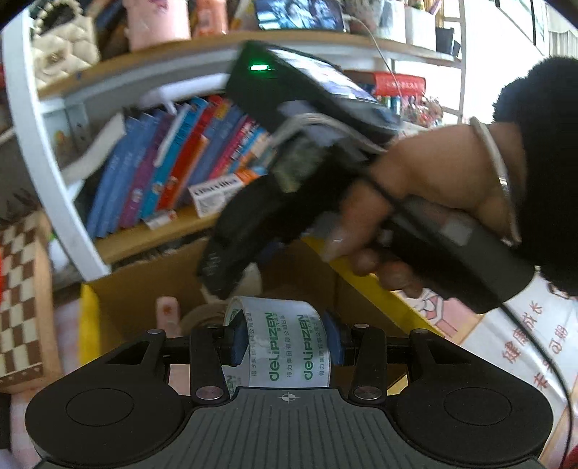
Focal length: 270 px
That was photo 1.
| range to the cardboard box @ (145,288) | 9.8 inches. |
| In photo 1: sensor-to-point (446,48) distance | 17.1 inches. |
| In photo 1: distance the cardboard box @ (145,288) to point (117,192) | 9.6 inches. |
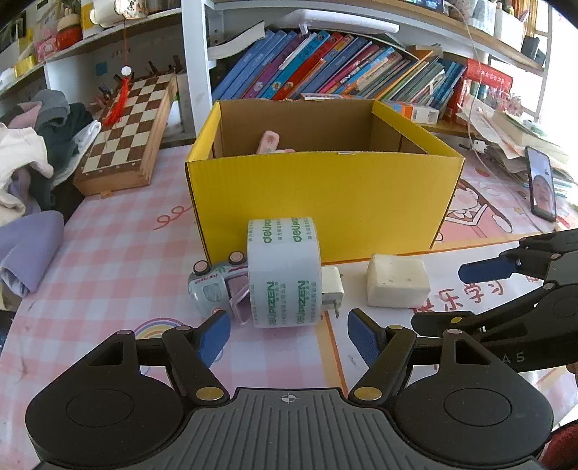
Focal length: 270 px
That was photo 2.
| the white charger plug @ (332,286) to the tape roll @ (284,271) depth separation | 2.0 inches. |
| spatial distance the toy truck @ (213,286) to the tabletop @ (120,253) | 6.4 inches. |
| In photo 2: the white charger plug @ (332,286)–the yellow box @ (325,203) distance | 2.6 inches. |
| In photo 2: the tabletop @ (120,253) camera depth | 10.7 inches. |
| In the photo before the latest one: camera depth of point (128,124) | 13.5 inches. |
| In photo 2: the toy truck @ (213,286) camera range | 7.7 inches. |
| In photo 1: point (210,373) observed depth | 2.7 inches. |
